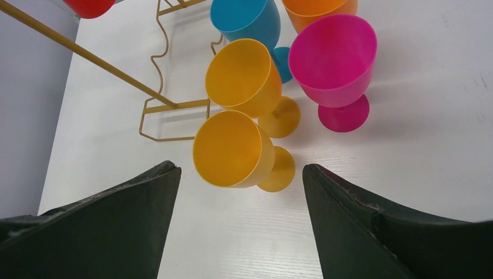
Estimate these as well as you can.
**Question:** If the pink cup at (332, 53) were reflected across the gripper in the camera view, which side of the gripper would it end up on, left or right?
**Answer:** left

**Question:** Which way could the blue cup at (238, 20) slide in the image and risk hitting the pink cup at (332, 53), right or left?
**Answer:** right

